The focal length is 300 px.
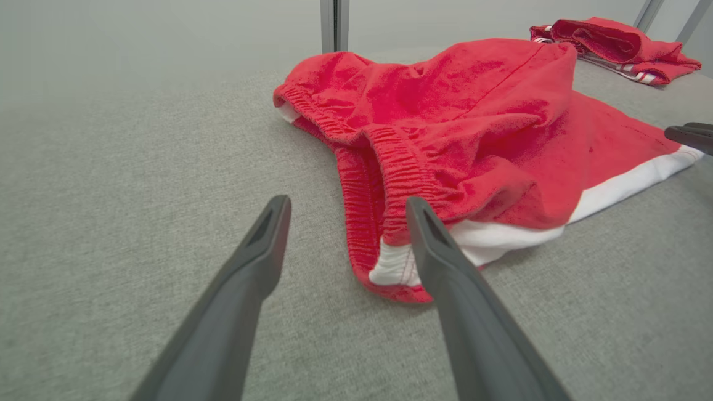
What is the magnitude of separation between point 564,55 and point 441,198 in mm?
179

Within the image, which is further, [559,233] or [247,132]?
[247,132]

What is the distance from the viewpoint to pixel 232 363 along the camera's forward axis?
0.063 m

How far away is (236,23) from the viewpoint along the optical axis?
22.47 inches

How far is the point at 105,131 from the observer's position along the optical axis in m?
0.241

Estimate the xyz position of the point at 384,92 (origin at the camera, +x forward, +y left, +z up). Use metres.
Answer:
(0.225, -0.022, 0.082)

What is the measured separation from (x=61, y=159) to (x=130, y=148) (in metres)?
0.049

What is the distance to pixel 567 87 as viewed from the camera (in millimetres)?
200

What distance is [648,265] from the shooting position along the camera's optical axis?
0.168 metres

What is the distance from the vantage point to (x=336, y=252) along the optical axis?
162 millimetres

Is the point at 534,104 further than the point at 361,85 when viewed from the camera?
No

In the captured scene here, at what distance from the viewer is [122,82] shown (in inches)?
22.40

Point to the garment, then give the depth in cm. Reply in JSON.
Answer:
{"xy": [474, 132], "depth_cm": 14.6}

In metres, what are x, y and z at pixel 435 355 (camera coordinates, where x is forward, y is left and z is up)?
(0.132, -0.034, -0.067)

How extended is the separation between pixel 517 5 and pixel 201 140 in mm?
889

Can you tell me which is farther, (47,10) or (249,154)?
(47,10)

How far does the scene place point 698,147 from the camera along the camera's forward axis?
0.206 m
